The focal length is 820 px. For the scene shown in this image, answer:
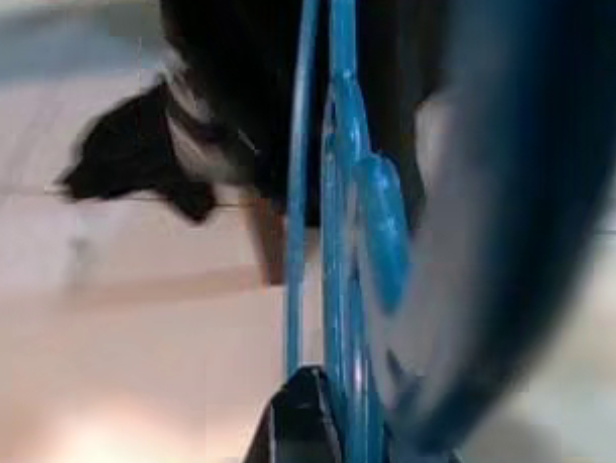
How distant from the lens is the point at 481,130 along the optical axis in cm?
5.3

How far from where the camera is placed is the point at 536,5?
0.160ft

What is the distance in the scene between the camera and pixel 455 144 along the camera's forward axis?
0.06 meters

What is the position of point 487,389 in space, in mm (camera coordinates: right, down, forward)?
(13, 12, 60)

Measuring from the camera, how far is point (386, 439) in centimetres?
7.7

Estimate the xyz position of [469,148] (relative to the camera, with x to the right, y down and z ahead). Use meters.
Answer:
(0.011, -0.005, 0.055)

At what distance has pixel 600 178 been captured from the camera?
51 mm

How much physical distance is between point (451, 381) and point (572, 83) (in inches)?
0.90

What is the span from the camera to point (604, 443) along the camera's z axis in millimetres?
894

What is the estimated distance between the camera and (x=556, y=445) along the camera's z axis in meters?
0.90

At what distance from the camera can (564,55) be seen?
0.05 metres

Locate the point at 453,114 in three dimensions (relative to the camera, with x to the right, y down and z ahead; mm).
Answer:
(10, -8, 56)

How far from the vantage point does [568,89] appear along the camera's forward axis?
49 mm
